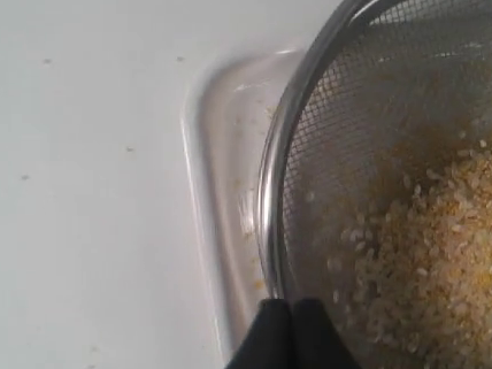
1. Along the gripper's axis, how far is the sieve ahead of the jaws (centimeters)? Return JSON.
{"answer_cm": 11.6}
2. vertical offset of the sieve from the tool axis in the gripper's frame (centimeters)? Return JSON. Use signs: + is up.
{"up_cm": 5.0}
3. Exercise: find the lateral displacement from the fingertips to the sieve. Give it in centimeters. Return JSON. Use signs: + is right.
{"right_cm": 7.0}
